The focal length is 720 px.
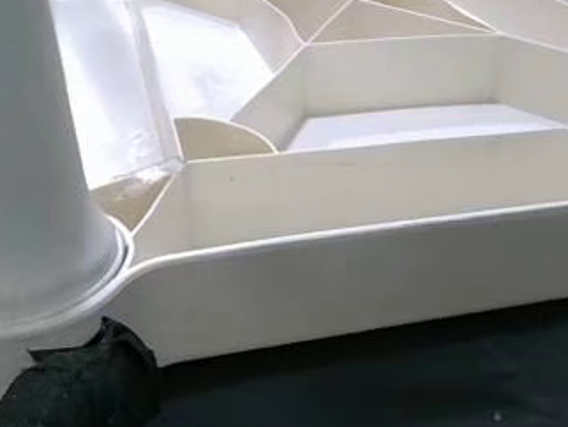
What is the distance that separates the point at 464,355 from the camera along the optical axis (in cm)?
18.0

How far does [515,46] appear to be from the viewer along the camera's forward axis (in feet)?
1.09

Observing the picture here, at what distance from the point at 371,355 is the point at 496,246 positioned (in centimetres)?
4.2

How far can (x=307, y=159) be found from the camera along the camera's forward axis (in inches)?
7.91

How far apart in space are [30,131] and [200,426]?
7.4 cm

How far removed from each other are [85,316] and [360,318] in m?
0.06

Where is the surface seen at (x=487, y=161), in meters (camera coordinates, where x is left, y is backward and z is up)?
(-0.060, -0.209, 0.015)

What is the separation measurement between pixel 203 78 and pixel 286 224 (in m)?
0.16

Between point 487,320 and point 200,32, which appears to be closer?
point 487,320

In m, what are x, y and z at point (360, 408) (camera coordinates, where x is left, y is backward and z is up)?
(-0.018, -0.167, -0.047)

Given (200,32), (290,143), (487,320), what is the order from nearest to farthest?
(487,320) → (290,143) → (200,32)

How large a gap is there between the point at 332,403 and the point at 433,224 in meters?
0.05

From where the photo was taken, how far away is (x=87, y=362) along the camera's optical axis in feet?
0.29

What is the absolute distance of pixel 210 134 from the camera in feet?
0.76

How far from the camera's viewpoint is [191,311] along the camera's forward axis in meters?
0.15

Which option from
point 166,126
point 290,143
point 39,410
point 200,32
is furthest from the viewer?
point 200,32

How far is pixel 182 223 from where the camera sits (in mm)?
195

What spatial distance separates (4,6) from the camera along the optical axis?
126 mm

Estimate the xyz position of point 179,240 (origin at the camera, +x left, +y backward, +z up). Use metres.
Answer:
(0.028, -0.192, -0.008)

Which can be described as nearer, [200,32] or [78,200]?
[78,200]

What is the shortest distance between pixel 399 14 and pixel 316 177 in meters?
0.18

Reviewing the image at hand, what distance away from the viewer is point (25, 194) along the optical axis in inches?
5.47
